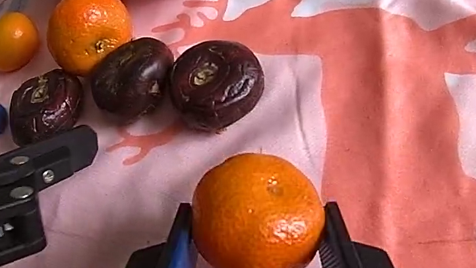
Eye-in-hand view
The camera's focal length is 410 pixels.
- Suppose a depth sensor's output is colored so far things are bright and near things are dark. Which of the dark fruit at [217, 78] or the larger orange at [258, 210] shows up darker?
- the larger orange
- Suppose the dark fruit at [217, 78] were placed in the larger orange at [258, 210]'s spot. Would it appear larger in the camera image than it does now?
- yes
